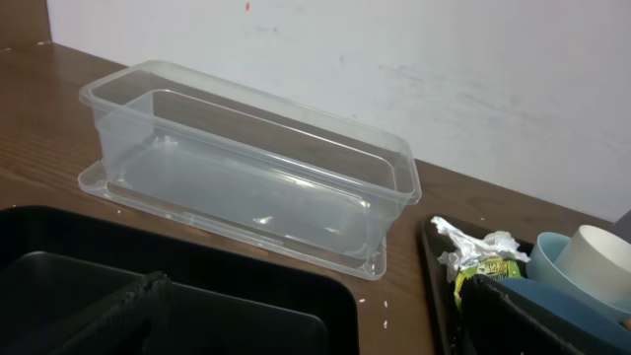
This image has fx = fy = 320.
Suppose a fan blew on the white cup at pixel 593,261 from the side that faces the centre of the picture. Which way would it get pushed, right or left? right
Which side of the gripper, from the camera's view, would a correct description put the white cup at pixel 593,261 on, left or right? right
